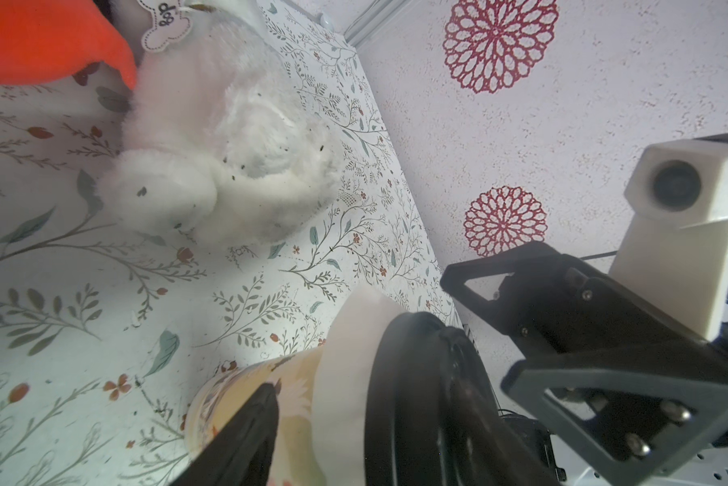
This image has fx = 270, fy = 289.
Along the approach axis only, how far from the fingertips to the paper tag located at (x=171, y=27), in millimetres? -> 148mm.
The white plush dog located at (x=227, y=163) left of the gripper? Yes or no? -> Yes.
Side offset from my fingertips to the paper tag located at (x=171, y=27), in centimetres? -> Left: 12.5cm.
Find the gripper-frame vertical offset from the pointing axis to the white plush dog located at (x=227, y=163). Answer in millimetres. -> Up: 58mm.
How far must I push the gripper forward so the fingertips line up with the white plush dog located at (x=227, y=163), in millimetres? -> 80mm.
